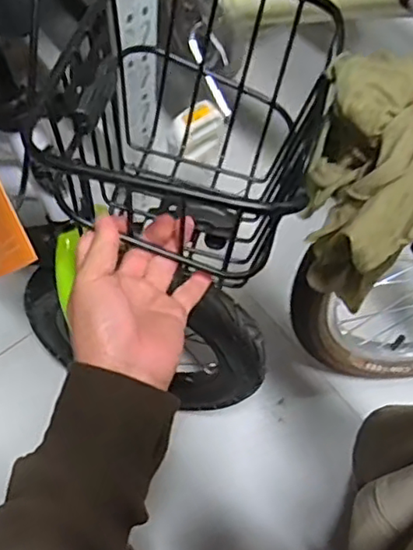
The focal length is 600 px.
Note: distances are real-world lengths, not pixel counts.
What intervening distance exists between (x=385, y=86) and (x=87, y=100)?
0.639 ft

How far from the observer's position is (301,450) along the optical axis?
2.719ft

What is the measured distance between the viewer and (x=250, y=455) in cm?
79.9

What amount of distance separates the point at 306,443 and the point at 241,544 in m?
0.173

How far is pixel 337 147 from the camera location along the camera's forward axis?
45.1cm

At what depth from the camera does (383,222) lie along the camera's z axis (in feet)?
1.263

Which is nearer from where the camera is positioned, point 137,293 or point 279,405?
point 137,293

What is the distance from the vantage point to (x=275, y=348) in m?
0.903

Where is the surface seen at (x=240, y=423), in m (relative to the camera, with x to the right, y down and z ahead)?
(0.048, 0.209, 0.815)

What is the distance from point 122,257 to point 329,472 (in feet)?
1.834

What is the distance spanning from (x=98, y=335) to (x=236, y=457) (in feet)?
1.693

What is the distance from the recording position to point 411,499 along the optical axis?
45.5cm

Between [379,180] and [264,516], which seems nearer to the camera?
[379,180]

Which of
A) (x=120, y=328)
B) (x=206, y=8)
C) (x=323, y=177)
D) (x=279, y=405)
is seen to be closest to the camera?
(x=120, y=328)

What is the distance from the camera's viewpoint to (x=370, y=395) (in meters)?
0.846

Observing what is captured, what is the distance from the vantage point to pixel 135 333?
1.137 ft

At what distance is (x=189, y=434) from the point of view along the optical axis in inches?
32.06

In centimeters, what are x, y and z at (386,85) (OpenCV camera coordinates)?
(11.1, -11.6, 39.9)

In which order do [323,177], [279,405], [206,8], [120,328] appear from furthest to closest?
[279,405], [206,8], [323,177], [120,328]

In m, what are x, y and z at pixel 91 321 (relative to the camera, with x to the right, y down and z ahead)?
(-0.067, 0.027, 0.340)

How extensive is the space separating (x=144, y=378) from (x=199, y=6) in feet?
1.884

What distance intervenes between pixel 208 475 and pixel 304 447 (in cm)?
14.7

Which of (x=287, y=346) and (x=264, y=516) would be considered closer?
(x=264, y=516)
